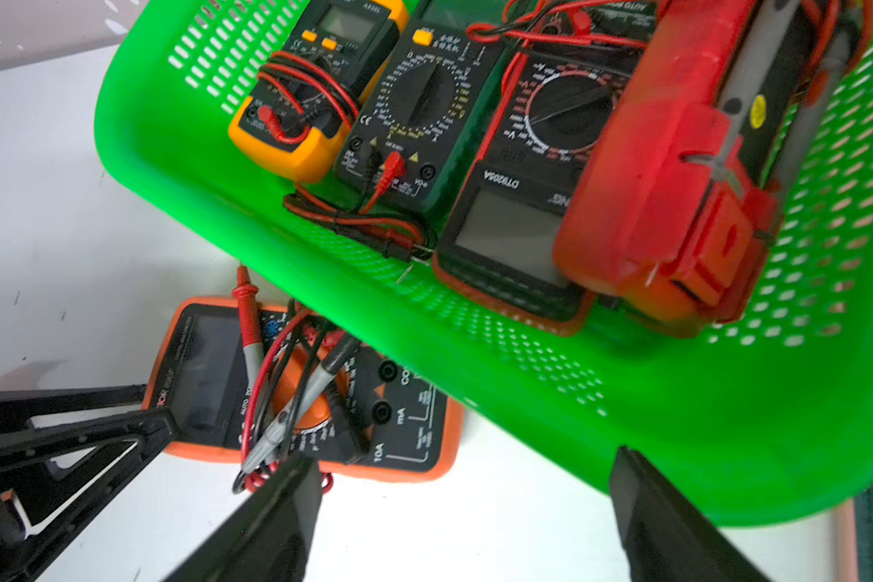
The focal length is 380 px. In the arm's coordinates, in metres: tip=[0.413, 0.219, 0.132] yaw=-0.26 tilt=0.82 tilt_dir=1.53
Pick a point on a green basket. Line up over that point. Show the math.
Green basket: pixel (775, 410)
Spot straight below the gripper: (513, 430)
Offset right in the image ≈ 0.087 m
Offset up in the image ≈ 0.013 m
Image right, in the arm's axes = (cos(yaw), sin(yaw)) = (cos(-0.26), sin(-0.26)) = (0.966, -0.257)
Image up, in the arm's axes = (-sin(yaw), cos(yaw)) = (0.257, 0.966)
Move = offset right * image right + offset up * image up = 0.087 * (0.966, -0.257) + 0.013 * (0.257, 0.966) = (0.087, -0.010) m
Goal = tip + move = (0.413, 0.219) + (0.087, -0.010) = (0.500, 0.209) m
Distance to move = sqrt(0.087^2 + (-0.010)^2) = 0.088 m
Lined up already (within 0.02 m)? 0.088 >= 0.02, so no
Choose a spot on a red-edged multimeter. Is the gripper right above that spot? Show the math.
Red-edged multimeter: pixel (410, 420)
Spot straight below the gripper: (513, 430)
Offset right in the image ≈ -0.046 m
Offset up in the image ≈ 0.005 m
Image right, in the arm's axes = (cos(yaw), sin(yaw)) = (cos(-0.26), sin(-0.26)) = (0.966, -0.257)
Image up, in the arm's axes = (-sin(yaw), cos(yaw)) = (0.257, 0.966)
Move = offset right * image right + offset up * image up = -0.046 * (0.966, -0.257) + 0.005 * (0.257, 0.966) = (-0.043, 0.017) m
Goal = tip + move = (0.413, 0.219) + (-0.043, 0.017) = (0.370, 0.236) m
Distance to move = sqrt((-0.043)^2 + 0.017^2) = 0.046 m
Lined up (within 0.02 m)? 0.046 >= 0.02, so no
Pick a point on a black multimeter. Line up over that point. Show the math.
Black multimeter: pixel (425, 108)
Spot straight below the gripper: (513, 430)
Offset right in the image ≈ -0.046 m
Offset up in the image ≈ 0.175 m
Image right, in the arm's axes = (cos(yaw), sin(yaw)) = (cos(-0.26), sin(-0.26)) = (0.966, -0.257)
Image up, in the arm's axes = (-sin(yaw), cos(yaw)) = (0.257, 0.966)
Move = offset right * image right + offset up * image up = -0.046 * (0.966, -0.257) + 0.175 * (0.257, 0.966) = (0.001, 0.181) m
Goal = tip + move = (0.413, 0.219) + (0.001, 0.181) = (0.414, 0.400) m
Distance to move = sqrt(0.001^2 + 0.181^2) = 0.181 m
Lined up already (within 0.02 m)? 0.181 >= 0.02, so no
